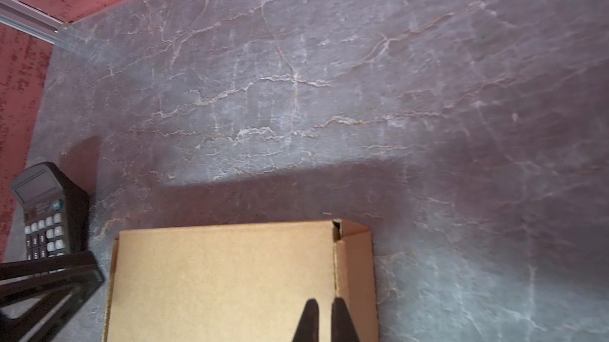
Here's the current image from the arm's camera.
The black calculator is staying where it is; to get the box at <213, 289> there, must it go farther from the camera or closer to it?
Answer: farther
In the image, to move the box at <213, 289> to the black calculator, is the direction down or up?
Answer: up
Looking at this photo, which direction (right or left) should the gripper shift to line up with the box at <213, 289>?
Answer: left
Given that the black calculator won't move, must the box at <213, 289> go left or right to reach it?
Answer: left
